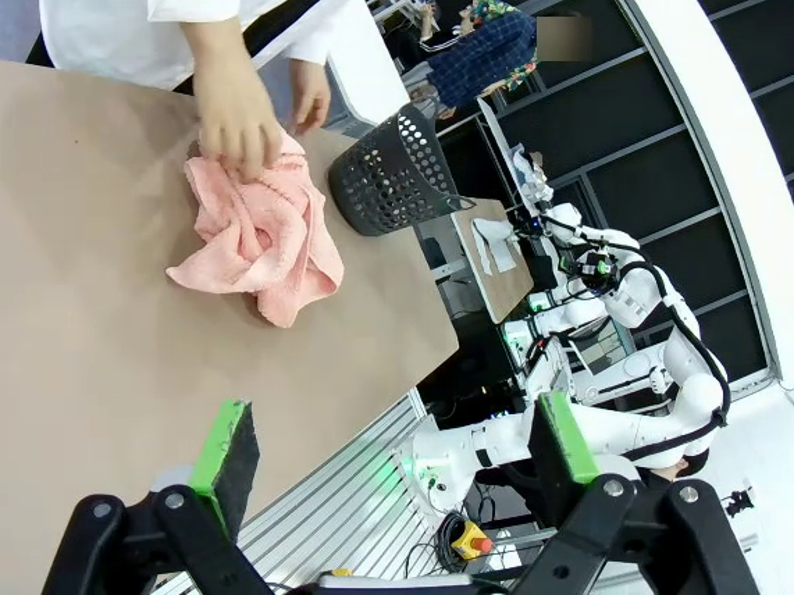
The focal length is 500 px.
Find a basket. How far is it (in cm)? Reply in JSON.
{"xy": [390, 181], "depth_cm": 94.0}
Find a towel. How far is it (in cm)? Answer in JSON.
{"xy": [269, 248], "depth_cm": 63.0}
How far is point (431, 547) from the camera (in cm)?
107.5
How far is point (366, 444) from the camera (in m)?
1.03
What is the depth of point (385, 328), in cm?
100.2
